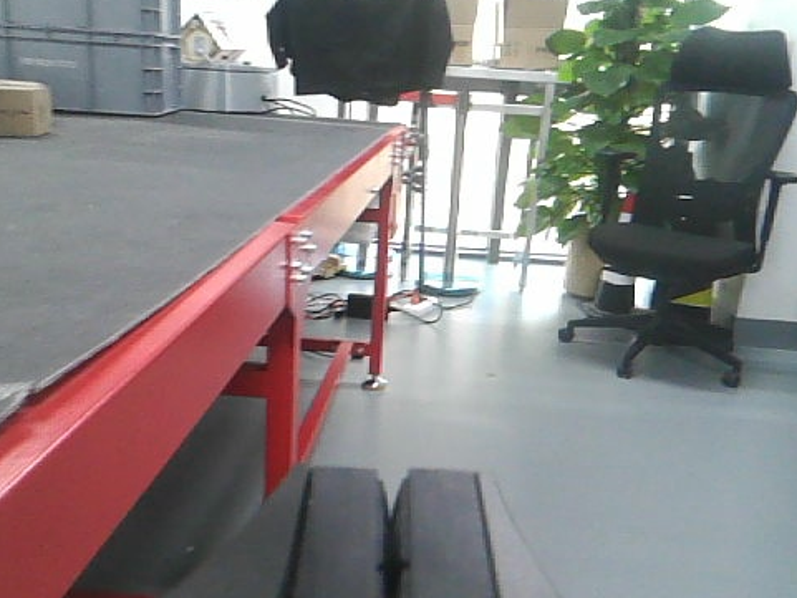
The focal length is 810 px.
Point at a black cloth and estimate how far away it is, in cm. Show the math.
Pixel: (368, 45)
Edges: (270, 46), (451, 46)
Span in the image = 451 - 270 = 181 px
Real span ≈ 60.1 cm
Distance from the camera = focal length × real span / span in the image = 810 × 60.1 / 181 = 269.0 cm
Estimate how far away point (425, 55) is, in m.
2.682
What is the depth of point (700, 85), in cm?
311.0
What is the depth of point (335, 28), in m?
2.683
